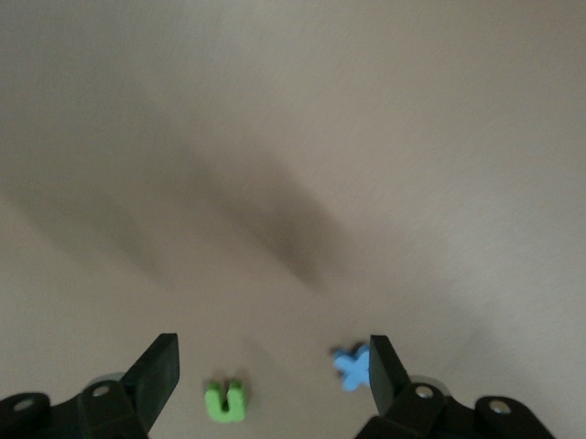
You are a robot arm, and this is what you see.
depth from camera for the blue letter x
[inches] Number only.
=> 8.2
